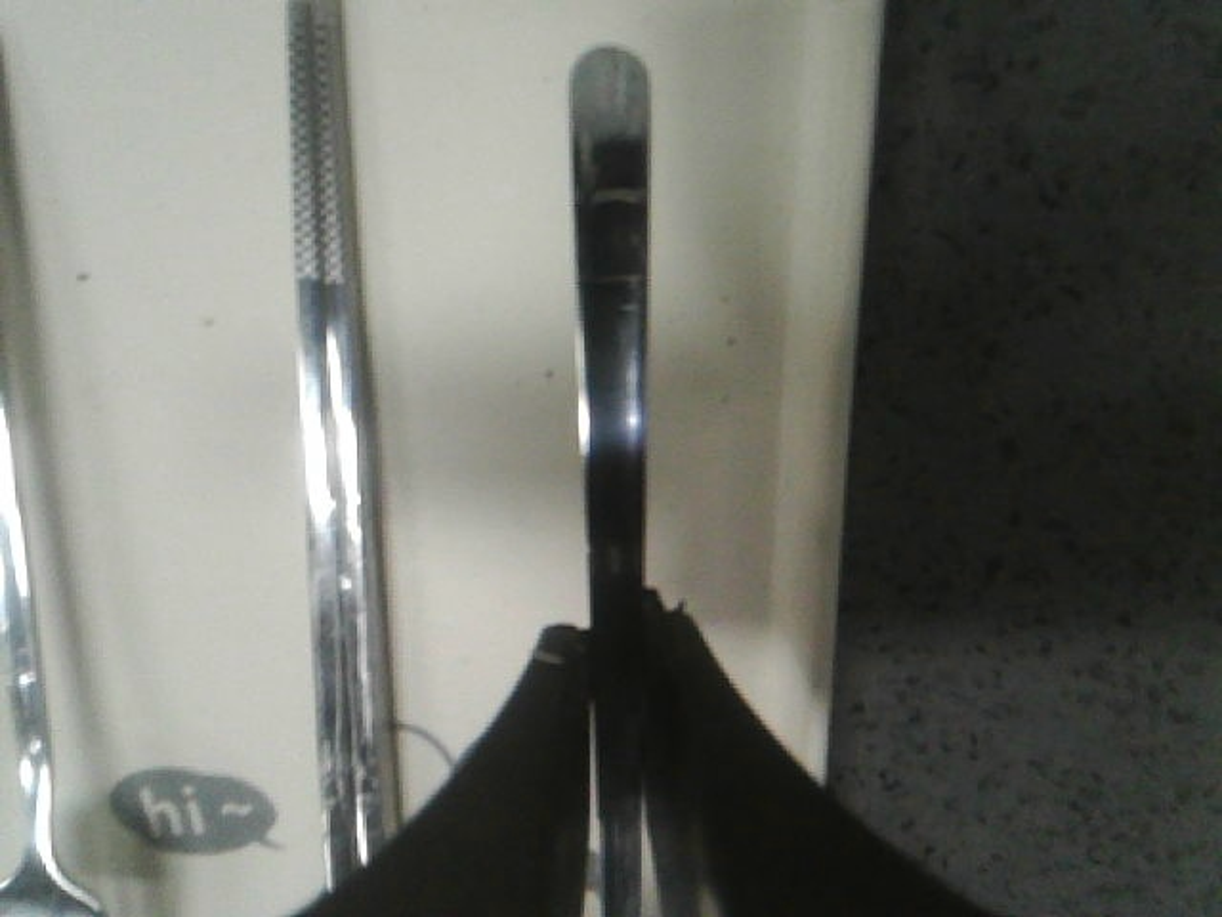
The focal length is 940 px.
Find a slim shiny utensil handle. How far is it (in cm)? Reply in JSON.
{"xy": [358, 768], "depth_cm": 16.8}
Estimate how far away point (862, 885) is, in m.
0.06
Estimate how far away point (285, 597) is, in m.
0.16
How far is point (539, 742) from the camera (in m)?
0.09
